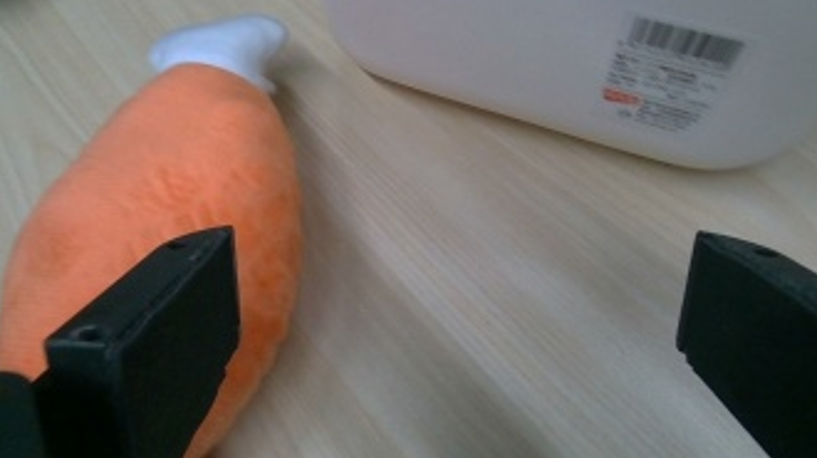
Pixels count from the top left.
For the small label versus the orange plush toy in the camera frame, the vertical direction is up.
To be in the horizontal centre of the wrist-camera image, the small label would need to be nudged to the left.
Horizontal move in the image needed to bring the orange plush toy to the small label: right.
